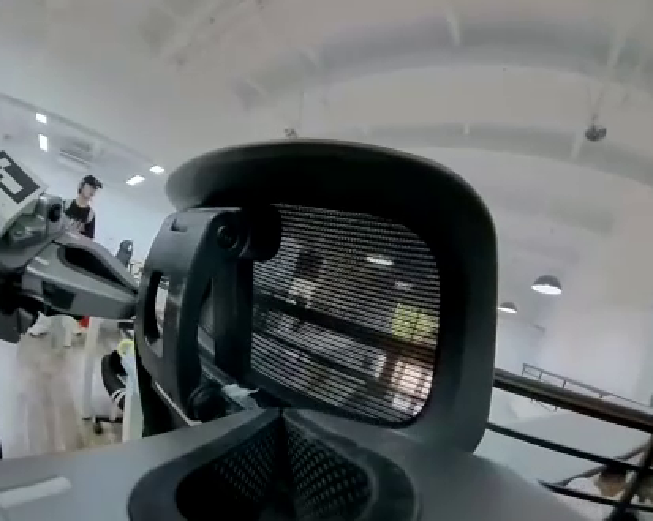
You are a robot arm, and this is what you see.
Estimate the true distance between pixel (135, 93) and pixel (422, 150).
Straight-line distance, pixel (135, 93) to pixel (422, 150): 410 centimeters.
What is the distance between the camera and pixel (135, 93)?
Pixel (135, 93) lies at roughly 227 centimeters from the camera.
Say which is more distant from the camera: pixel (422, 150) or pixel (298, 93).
From the camera's viewpoint, the farther of pixel (422, 150) and pixel (298, 93) is pixel (422, 150).
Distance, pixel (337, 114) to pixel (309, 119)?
The estimated distance from pixel (309, 119) to pixel (337, 114) is 41 centimeters.
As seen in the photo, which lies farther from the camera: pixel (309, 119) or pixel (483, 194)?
In this photo, of pixel (309, 119) and pixel (483, 194), the more distant one is pixel (483, 194).
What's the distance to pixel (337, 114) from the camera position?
The z-distance from the camera to pixel (337, 114) is 322 centimeters.
